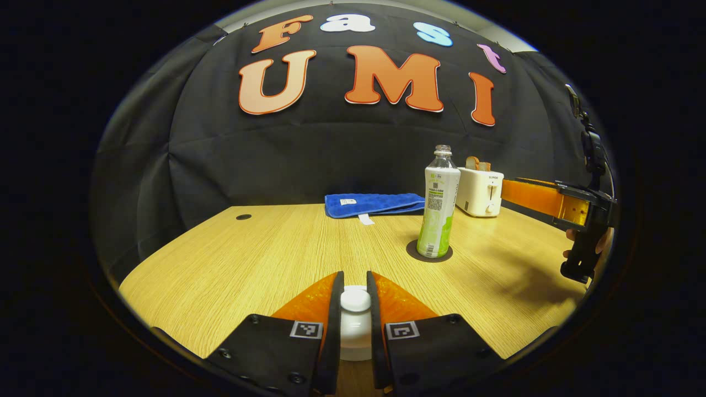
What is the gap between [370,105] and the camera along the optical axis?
1.666 feet

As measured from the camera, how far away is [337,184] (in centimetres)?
62.9

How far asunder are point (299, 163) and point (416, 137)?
42.7cm

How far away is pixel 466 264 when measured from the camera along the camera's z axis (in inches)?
9.87

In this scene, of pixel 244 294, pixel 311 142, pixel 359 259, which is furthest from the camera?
pixel 311 142

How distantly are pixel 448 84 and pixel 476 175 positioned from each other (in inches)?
16.33

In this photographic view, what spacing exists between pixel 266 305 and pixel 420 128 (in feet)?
2.229

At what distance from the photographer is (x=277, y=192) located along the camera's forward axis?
635mm

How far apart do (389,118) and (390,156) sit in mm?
151

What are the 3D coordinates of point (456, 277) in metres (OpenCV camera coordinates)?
(0.166, 0.136, 0.224)

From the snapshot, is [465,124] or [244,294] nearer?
[244,294]

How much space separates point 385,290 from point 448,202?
0.198m

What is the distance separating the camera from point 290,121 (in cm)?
52.4

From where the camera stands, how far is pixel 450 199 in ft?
0.819

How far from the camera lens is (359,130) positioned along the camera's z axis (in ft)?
1.793

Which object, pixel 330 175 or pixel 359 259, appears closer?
pixel 359 259

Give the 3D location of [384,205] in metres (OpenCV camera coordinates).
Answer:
(0.100, 0.011, 0.559)

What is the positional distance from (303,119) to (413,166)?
0.431 meters

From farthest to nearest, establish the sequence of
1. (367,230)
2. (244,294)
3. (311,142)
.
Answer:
1. (311,142)
2. (367,230)
3. (244,294)

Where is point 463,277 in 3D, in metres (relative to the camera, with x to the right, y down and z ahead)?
(0.176, 0.137, 0.219)

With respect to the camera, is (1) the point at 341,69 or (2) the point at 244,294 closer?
(2) the point at 244,294

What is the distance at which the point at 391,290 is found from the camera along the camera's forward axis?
118 mm

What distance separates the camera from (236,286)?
0.664ft
